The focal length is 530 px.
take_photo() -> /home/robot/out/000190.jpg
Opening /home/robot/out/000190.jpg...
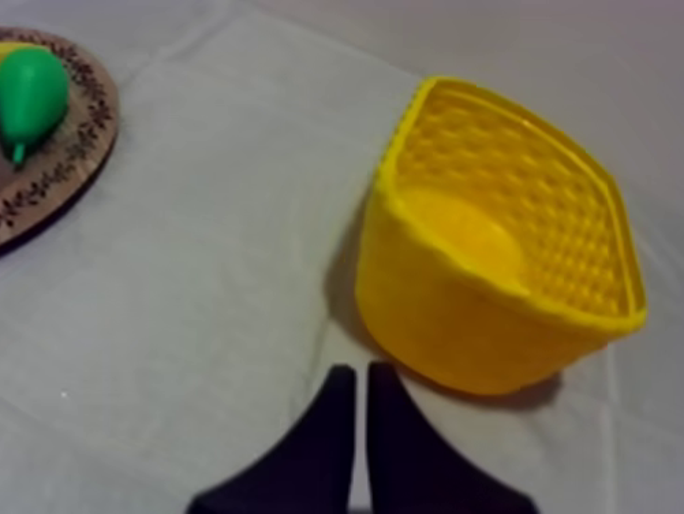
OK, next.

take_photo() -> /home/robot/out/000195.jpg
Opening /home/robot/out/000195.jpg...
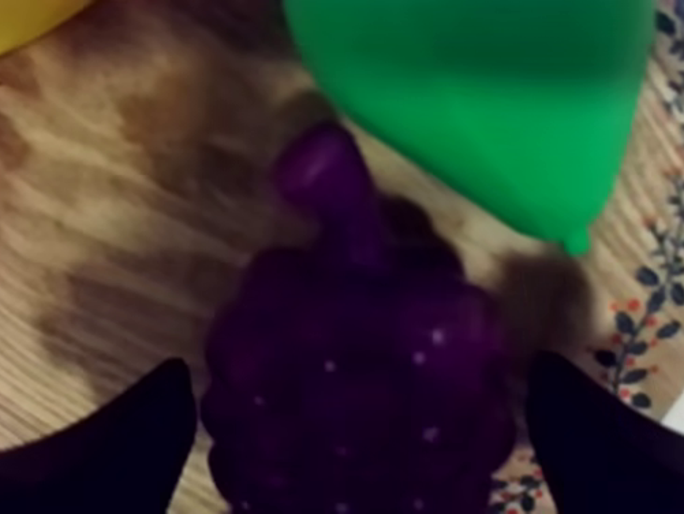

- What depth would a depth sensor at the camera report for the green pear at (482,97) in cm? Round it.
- About 7 centimetres
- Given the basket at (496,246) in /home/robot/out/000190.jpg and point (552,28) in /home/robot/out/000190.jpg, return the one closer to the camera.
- The basket at (496,246) in /home/robot/out/000190.jpg
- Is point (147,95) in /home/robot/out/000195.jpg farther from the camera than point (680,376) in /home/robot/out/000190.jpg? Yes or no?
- No
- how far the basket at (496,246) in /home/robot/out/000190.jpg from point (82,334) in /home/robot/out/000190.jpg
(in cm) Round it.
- About 33 centimetres
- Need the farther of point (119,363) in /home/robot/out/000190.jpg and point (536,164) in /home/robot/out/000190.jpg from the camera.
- Point (536,164) in /home/robot/out/000190.jpg
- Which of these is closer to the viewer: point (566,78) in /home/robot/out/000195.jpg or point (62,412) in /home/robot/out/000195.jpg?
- Point (566,78) in /home/robot/out/000195.jpg
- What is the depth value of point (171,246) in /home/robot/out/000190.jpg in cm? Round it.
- About 33 centimetres
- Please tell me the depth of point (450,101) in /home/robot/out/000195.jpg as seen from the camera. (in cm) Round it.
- About 7 centimetres
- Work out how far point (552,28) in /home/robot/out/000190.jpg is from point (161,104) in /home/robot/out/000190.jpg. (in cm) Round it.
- About 45 centimetres
